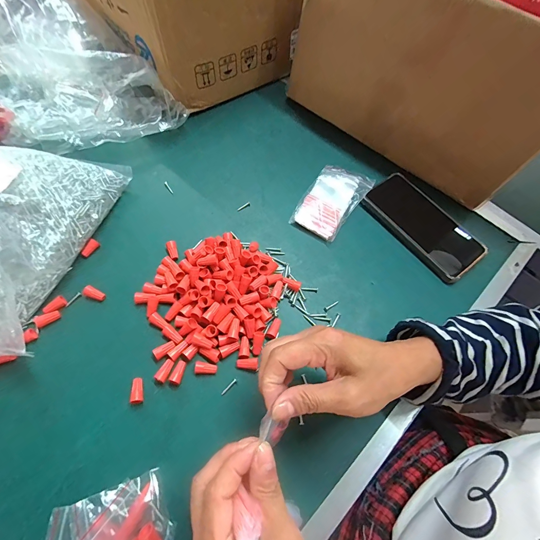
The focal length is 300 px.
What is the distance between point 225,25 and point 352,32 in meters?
0.171

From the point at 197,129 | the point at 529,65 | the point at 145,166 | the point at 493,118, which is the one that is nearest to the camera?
the point at 529,65

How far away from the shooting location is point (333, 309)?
35.3cm

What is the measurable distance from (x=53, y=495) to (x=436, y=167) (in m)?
0.562

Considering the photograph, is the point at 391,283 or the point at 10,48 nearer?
the point at 391,283

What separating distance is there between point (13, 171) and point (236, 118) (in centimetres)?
31.2

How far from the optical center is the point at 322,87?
0.447 meters

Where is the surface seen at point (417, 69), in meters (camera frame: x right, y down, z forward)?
(0.176, -0.240, 0.362)

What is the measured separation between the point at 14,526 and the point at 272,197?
422mm

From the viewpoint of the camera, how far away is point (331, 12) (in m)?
0.375

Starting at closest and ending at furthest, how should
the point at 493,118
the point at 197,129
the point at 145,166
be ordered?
1. the point at 493,118
2. the point at 145,166
3. the point at 197,129

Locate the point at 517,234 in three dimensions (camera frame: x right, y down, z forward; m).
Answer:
(0.339, -0.049, 0.417)

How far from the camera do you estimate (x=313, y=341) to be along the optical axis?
226mm

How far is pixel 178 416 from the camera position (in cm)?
29.3

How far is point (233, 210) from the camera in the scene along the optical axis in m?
0.407

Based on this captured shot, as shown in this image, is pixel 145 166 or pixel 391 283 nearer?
pixel 391 283

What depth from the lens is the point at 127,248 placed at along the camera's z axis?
0.369 meters

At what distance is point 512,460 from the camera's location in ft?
0.725

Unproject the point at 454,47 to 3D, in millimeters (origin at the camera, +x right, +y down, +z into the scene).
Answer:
(199, -240, 328)

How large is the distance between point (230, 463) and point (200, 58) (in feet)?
1.593

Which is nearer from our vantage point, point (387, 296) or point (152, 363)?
point (152, 363)

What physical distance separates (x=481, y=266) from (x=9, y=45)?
0.736 meters

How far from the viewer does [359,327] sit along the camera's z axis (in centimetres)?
34.7
